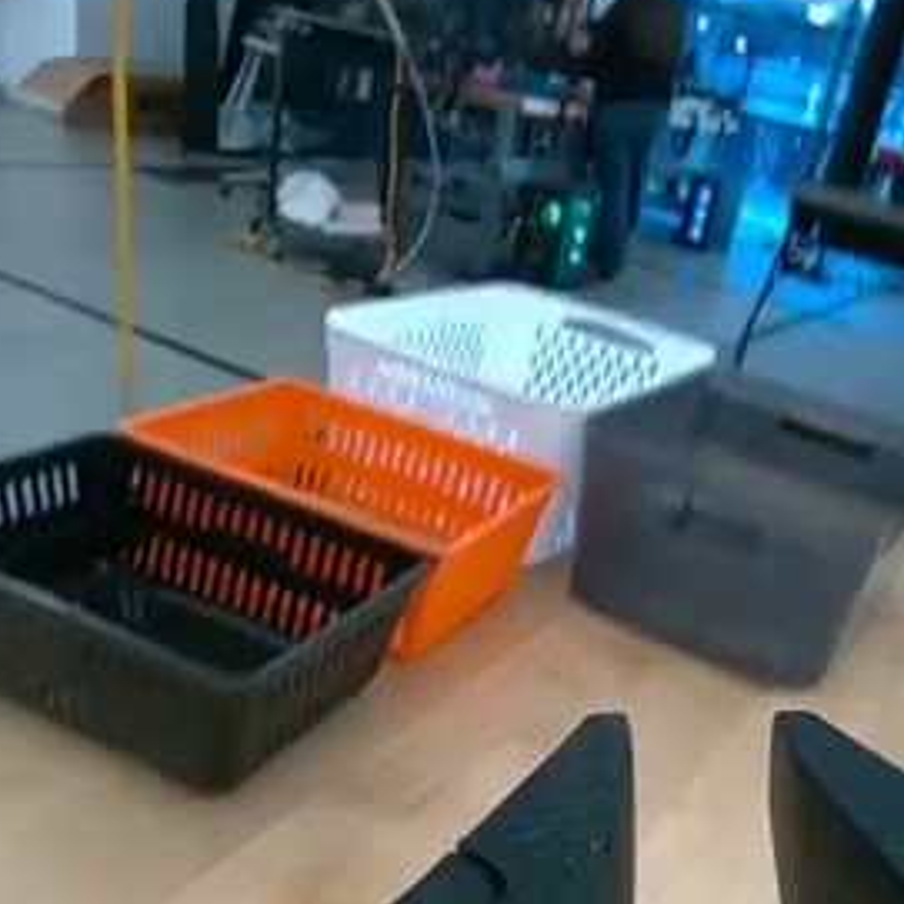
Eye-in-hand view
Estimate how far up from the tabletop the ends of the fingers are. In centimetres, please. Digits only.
15.8

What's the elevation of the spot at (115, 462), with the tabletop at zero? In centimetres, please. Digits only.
4.9

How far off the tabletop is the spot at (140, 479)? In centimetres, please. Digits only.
4.6

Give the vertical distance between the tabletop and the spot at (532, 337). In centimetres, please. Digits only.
6.6

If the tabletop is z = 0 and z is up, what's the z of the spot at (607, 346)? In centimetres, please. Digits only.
7.4

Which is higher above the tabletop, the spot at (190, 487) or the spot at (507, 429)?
spot at (507, 429)

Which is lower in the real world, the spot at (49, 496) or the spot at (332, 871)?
spot at (332, 871)

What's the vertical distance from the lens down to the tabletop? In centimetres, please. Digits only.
21.8

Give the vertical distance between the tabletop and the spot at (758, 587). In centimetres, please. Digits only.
4.4

